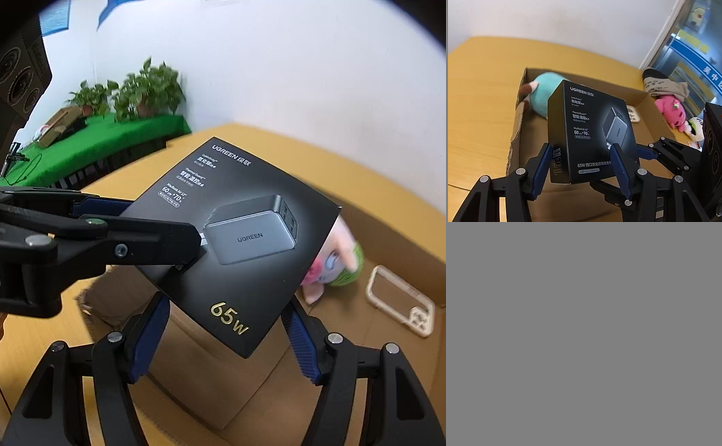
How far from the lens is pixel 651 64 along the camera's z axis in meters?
1.016

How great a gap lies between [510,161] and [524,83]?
197 mm

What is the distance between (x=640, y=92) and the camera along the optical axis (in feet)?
1.534

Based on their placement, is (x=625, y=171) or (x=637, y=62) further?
(x=637, y=62)

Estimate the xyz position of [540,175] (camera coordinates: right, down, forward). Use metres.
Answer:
(-0.029, 0.042, 0.074)

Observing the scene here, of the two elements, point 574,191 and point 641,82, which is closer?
point 574,191

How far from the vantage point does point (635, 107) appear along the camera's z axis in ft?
1.716

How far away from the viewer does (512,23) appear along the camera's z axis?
54.4 centimetres

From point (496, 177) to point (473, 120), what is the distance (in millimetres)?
148

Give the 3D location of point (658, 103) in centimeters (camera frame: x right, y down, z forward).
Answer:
(39.1, -3.8, 61.2)

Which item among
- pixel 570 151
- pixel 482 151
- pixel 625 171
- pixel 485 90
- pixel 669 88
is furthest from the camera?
pixel 669 88

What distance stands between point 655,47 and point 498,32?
118.9cm

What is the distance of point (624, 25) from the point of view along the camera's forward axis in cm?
73.2

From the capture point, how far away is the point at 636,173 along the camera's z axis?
0.070 metres

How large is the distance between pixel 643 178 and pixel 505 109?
0.324 m

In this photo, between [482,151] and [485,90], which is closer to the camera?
[482,151]

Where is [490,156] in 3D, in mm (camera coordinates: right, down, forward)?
(-184, 89, 196)

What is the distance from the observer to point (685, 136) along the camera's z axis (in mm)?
579

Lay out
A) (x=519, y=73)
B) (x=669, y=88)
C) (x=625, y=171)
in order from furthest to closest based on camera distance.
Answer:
(x=669, y=88), (x=519, y=73), (x=625, y=171)

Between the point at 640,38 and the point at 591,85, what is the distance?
2.538 feet

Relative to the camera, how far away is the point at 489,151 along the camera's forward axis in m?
0.201

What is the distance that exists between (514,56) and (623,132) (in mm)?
532

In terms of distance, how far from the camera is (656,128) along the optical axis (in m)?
0.421
